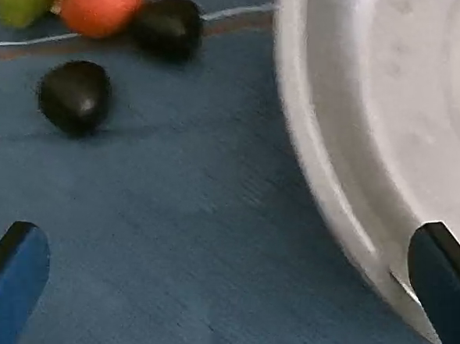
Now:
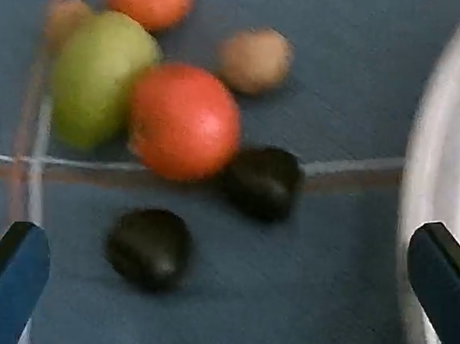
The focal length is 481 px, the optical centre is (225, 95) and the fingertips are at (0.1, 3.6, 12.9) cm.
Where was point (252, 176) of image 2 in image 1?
[155, 20]
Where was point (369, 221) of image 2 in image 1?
[267, 54]
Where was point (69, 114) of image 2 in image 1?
out of view
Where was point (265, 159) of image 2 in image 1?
[170, 8]
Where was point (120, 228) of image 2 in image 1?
[49, 81]
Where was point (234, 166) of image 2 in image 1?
[142, 16]
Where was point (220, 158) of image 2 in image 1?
[129, 10]
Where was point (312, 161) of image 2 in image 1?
[214, 10]
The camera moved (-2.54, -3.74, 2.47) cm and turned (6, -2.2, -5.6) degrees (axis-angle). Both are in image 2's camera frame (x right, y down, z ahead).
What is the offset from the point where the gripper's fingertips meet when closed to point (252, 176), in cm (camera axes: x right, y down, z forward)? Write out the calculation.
Match in image 1: (155, 20)
Lens distortion: small
Without the rotation = (155, 20) rotated by (-6, 2.2, 5.6) degrees = (180, 66)
Parallax in y = 66 - 176 = -110 px
Pixels from centre = 66 - 95 = -29 px
Depth = (focal length * move down - pixels from centre * move ahead) / parallax = (481 * (-3.74) - (-29) * 2.47) / (-110) = (-1798.94 - (-71.63)) / (-110) = -1727.31 / (-110) = 15.7 cm
Right of the camera = (x - centre x) * depth / focal length = (252 - 225) * 15.7 / 481 = 0.9 cm
Down from the camera = (y - centre y) * depth / focal length = (176 - 95) * 15.7 / 481 = 2.6 cm
Offset = (right, down, depth) - fingertips = (0.9, 2.6, 15.7) - (0.1, 3.6, 12.9) = (0.8, -1.0, 2.8) cm
Between the fingers? no
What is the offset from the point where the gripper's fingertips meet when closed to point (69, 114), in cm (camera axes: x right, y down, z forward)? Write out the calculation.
Match in image 1: out of view, so can't triangulate
Depth by eye: about 16.5 cm
Right of the camera: about -5.6 cm
Down from the camera: about 0.7 cm
Offset = (right, down, depth) - fingertips = (-5.6, 0.7, 16.5) - (0.1, 3.6, 12.9) = (-5.7, -2.9, 3.6) cm
Between the fingers? no
